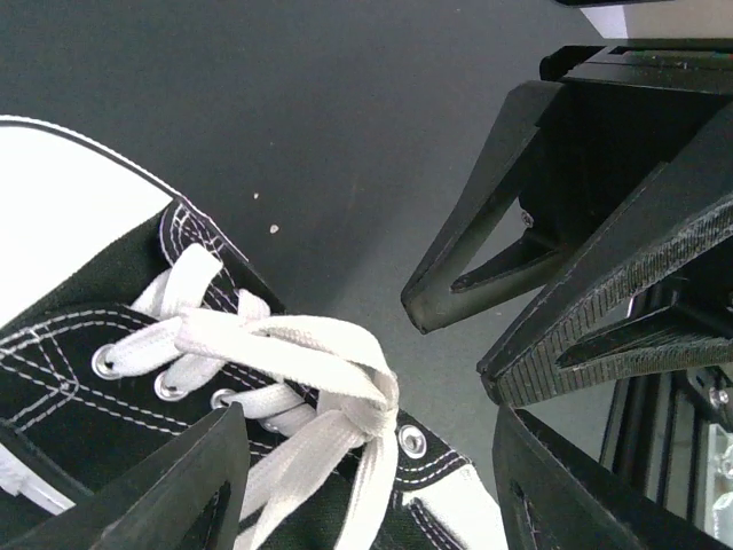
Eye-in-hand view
### The surface at <541, 195> is how far from the shoe located at <70, 378>?
[A] 8 cm
[B] 50 cm
[C] 15 cm
[D] 27 cm
[C] 15 cm

### In terms of depth, which comes first from the camera: the surface at <541, 195> or the surface at <162, 351>?
[A] the surface at <541, 195>
[B] the surface at <162, 351>
[B] the surface at <162, 351>

### Find the distance between the surface at <270, 431> and the camera.
[A] 13 cm
[B] 7 cm
[C] 3 cm
[A] 13 cm

### How far apart are the surface at <162, 351> and the surface at <364, 259> in real space, point to point?
[A] 12 cm
[B] 6 cm
[C] 56 cm
[D] 26 cm
[A] 12 cm

### Estimate the camera's range to the shoe located at <70, 378>.
[A] 11 cm
[B] 20 cm
[C] 6 cm
[A] 11 cm

### Guess how far the surface at <373, 478> is from the lens.
[A] 7 cm
[B] 12 cm
[B] 12 cm

